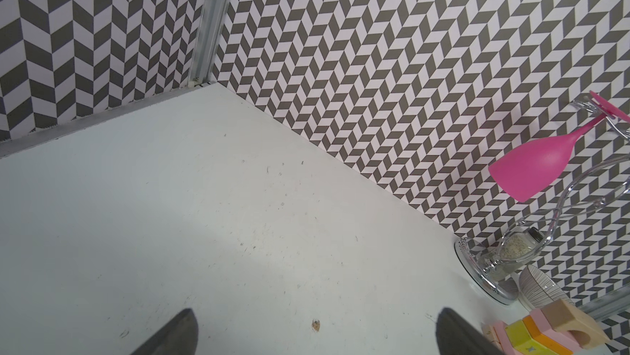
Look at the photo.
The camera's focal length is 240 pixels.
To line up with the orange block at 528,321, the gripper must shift right.
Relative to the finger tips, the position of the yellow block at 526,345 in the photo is lower.
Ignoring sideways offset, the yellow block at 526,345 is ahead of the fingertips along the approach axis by 0.15 meters.
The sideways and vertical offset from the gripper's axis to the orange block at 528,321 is 0.32 meters to the right and 0.24 meters down.
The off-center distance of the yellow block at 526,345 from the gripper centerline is 0.31 meters to the right.
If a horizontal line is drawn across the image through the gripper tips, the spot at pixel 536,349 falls below it.
